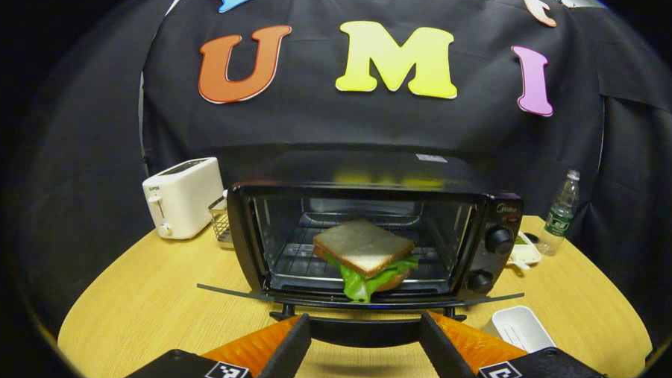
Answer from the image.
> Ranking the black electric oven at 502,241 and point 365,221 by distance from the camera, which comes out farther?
Point 365,221
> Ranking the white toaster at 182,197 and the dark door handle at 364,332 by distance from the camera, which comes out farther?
The white toaster
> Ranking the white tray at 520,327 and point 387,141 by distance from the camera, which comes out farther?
Point 387,141
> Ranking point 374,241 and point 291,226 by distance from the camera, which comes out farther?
Point 291,226
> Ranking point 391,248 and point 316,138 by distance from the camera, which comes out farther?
Point 316,138
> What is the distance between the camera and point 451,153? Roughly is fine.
About 61 centimeters
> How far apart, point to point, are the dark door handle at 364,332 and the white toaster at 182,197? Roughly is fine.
About 47 centimeters
